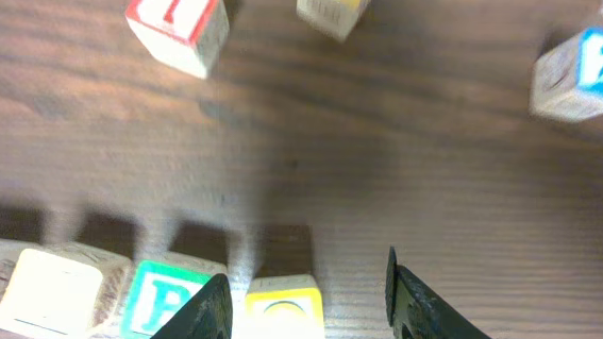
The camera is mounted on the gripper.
Q: Tell me if pixel (383, 143) is nearer to the camera than 7.6 centimetres.
A: No.
Q: At what distance from the camera does pixel (11, 162) appear? Tell me briefly.
A: The depth is 16.2 centimetres.
Q: How far away does pixel (255, 39) sit from the point where this was shot? Tell me briefly.
A: Maybe 17.7 centimetres.
Q: I'd like the distance from the camera to pixel (568, 224). Tell me briefly.
A: Around 17.3 centimetres.
Q: What's the z-distance of pixel (467, 171) from the camera? Tell me briefly.
A: Approximately 17.4 centimetres.
Q: the depth at pixel (550, 221)? Tell me briefly.
A: 17.3 centimetres from the camera.
Q: How much is the distance from pixel (383, 143) to pixel (467, 171)? Tell me briefly.
A: Best guess: 4.5 centimetres.
Q: how far is it pixel (255, 39) to pixel (467, 51)
Tell me briefly.
A: Around 11.2 centimetres, point to point.
